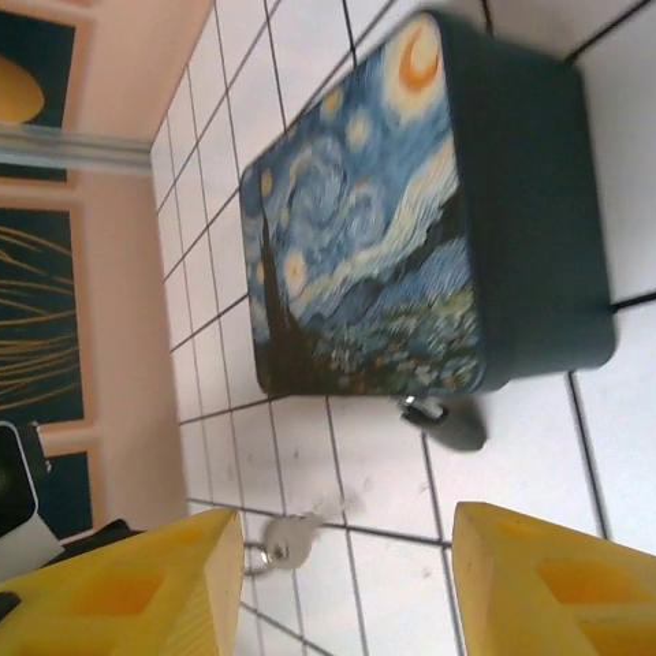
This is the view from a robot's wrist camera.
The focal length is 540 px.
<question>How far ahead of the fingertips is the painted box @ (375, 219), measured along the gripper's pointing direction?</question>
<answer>13.1 cm</answer>
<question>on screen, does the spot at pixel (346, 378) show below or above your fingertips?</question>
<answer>above</answer>
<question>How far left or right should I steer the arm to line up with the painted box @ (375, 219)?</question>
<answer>right by 1.3 cm</answer>
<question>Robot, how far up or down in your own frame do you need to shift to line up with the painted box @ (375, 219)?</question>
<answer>up by 2.1 cm</answer>
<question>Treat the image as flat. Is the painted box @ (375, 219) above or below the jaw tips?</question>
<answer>above</answer>
